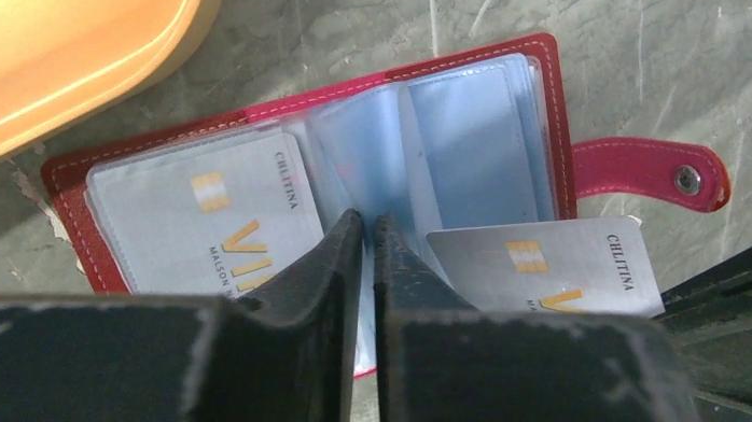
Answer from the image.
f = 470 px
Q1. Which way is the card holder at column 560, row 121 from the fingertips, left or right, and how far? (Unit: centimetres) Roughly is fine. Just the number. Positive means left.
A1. -6

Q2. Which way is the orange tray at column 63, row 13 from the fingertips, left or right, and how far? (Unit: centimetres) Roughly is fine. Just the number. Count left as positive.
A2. +8

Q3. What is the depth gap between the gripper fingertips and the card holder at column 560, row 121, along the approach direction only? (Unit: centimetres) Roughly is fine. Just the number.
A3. 3

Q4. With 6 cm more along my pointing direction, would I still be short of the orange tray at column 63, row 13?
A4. no

